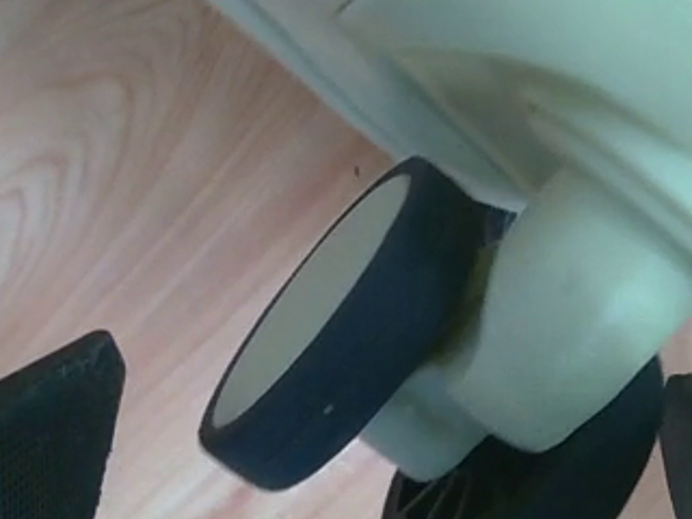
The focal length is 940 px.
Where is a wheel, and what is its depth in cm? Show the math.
Pixel: (360, 314)
Edges: (235, 472), (461, 190)
Apparent size = √((461 − 235)² + (472 − 190)²) = 361 px
Real size ≈ 4.9 cm
Distance from the camera = focal length × real size / apparent size = 940 × 4.9 / 361 = 12.8 cm
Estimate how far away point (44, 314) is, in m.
0.306
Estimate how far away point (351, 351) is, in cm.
11.8
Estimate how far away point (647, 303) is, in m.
0.108
